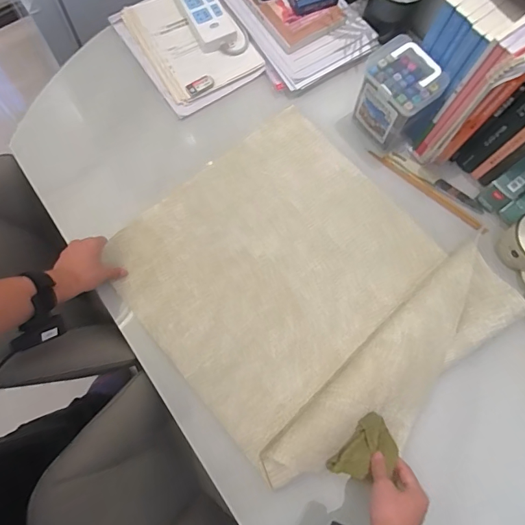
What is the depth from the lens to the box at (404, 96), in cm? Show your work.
Opposite edges: (429, 55), (360, 127)
Physical size across the line of sight ≈ 18.0 cm
Size in the image = √((429 − 360)² + (127 − 55)²) = 100 px
Focal length ≈ 420 px
Distance = focal length × physical size / size in the image = 420 × 18.0 / 100 = 75.6 cm
